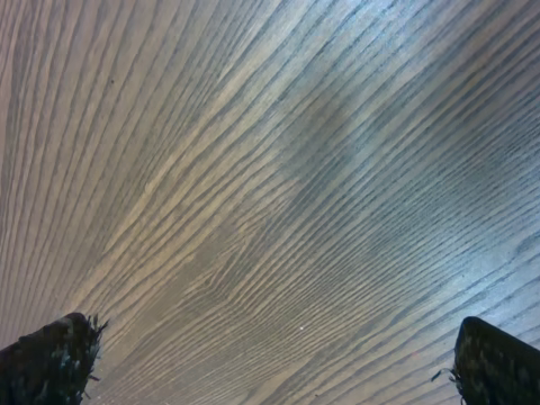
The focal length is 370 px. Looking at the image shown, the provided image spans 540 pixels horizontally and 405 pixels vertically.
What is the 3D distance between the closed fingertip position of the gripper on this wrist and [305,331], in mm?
167

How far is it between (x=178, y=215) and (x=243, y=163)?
0.066 meters

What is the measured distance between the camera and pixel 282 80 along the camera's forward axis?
0.605 ft

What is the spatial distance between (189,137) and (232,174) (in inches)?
1.33

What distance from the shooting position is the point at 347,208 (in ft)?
0.660

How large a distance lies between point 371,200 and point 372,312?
0.076 m

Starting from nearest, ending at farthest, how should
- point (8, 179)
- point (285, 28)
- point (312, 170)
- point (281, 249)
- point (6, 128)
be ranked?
point (285, 28), point (312, 170), point (281, 249), point (6, 128), point (8, 179)

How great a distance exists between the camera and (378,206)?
0.637ft

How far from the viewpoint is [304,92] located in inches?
7.21

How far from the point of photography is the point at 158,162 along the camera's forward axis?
23.5 centimetres

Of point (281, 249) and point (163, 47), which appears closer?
point (163, 47)

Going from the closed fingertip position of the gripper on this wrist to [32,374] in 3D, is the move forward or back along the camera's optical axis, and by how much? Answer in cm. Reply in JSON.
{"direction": "back", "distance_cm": 2.3}

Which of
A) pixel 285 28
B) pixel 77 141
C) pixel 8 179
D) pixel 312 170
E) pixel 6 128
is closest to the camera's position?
pixel 285 28

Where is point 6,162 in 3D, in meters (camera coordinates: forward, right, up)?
(0.289, -0.206, 0.031)

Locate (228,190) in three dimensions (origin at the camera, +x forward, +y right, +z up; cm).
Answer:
(22.5, -2.5, 0.7)

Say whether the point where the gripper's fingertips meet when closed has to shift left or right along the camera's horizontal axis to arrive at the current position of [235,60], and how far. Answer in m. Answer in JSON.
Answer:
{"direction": "left", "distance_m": 0.020}

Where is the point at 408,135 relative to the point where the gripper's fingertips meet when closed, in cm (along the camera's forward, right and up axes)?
(7.9, 6.4, 6.7)

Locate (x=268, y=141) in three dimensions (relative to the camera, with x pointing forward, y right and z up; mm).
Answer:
(202, -1, 34)

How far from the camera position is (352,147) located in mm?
186

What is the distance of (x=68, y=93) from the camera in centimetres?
23.8

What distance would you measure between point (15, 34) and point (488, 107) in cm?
27.6

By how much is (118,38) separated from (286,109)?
106 mm

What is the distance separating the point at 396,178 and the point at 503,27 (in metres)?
0.077

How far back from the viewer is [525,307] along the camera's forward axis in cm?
18.8

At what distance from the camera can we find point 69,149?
0.258 m

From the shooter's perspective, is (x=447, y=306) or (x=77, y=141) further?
(x=77, y=141)
